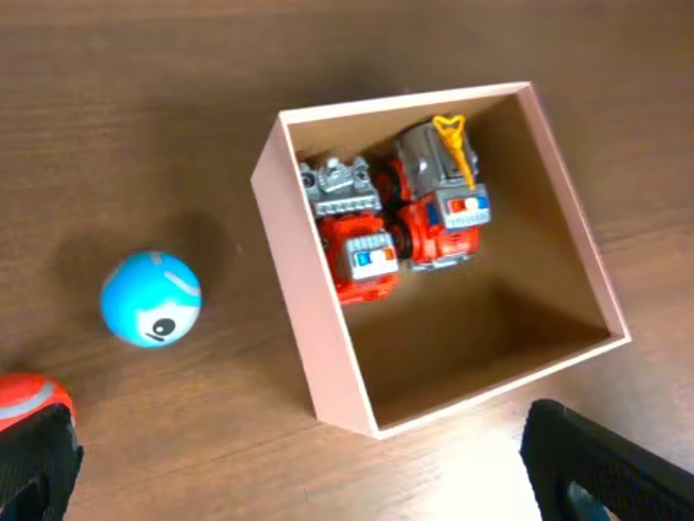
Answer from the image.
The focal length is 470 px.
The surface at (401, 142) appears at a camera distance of 35 cm.
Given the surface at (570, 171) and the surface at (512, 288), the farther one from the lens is the surface at (570, 171).
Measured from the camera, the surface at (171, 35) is 36 cm away.
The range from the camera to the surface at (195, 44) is 37 cm.
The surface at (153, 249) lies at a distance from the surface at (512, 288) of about 28 cm.
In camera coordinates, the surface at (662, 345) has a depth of 46 cm.
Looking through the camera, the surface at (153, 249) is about 32 cm away.
